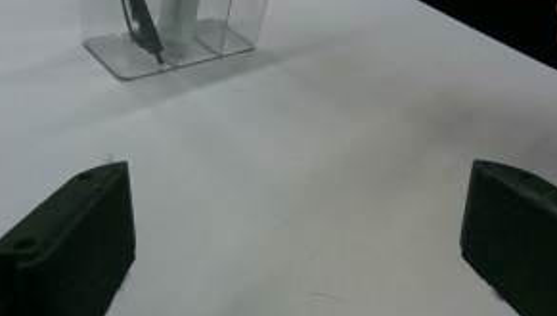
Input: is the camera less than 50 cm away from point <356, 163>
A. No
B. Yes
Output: B
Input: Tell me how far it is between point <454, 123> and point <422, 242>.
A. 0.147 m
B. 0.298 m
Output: A
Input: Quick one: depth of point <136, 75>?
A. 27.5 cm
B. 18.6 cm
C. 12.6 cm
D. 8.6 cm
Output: A
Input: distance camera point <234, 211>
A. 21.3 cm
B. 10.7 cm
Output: A
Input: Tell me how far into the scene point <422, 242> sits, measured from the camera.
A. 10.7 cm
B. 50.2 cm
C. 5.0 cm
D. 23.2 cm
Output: D
